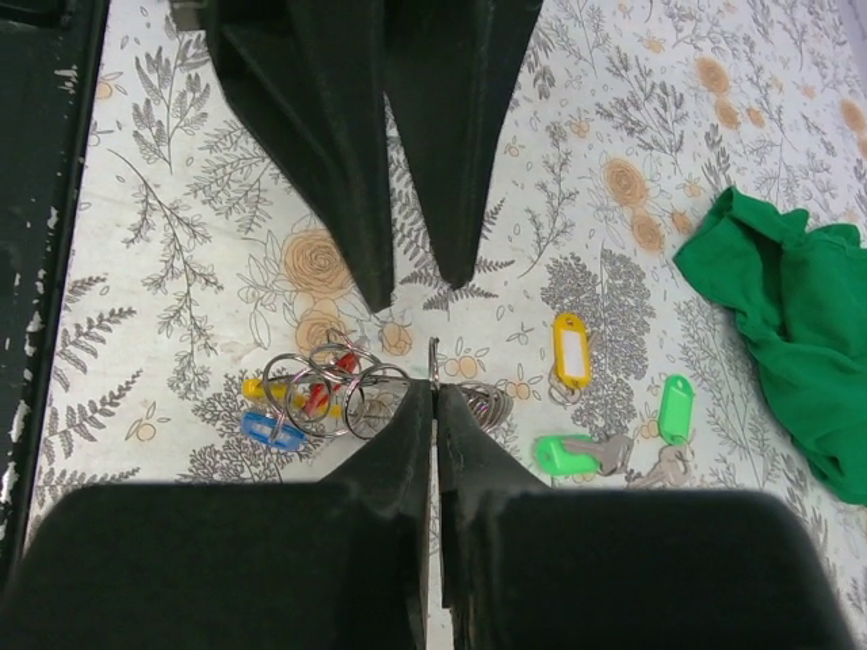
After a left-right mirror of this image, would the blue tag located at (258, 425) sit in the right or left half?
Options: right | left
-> right
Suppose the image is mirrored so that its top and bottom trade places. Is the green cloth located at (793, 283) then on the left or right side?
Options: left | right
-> right
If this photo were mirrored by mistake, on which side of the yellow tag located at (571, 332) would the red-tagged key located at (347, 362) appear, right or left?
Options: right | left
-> right
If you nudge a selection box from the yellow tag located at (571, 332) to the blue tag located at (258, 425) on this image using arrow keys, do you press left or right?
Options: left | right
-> left
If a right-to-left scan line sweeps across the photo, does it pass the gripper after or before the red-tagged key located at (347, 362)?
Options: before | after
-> before
